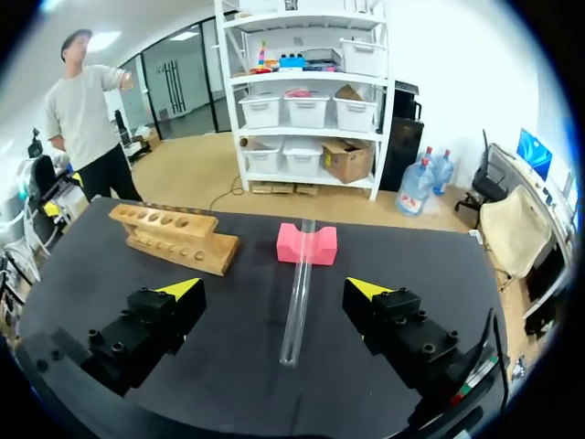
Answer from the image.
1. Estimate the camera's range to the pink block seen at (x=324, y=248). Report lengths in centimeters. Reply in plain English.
The z-distance from the camera to the pink block seen at (x=324, y=248) is 24.6cm.
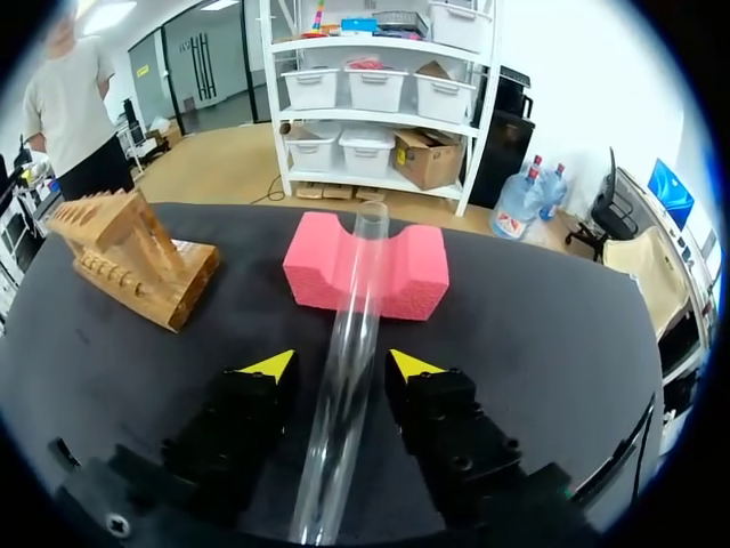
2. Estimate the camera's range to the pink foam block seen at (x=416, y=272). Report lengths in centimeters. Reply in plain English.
The z-distance from the camera to the pink foam block seen at (x=416, y=272) is 11.2cm.
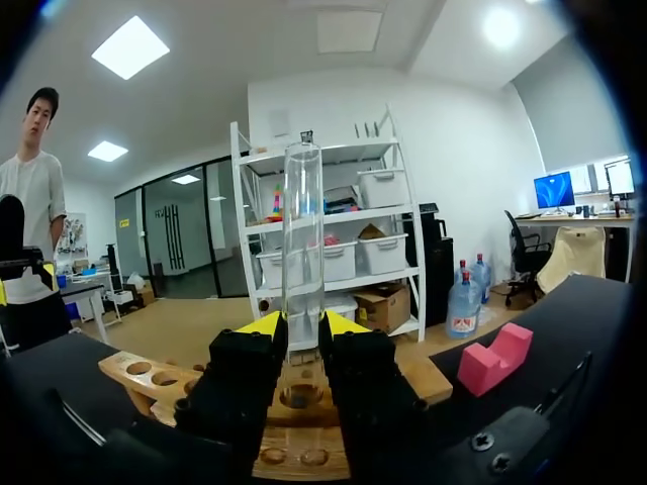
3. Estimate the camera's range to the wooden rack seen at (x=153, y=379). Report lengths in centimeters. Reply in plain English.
The z-distance from the camera to the wooden rack seen at (x=153, y=379) is 8.8cm.
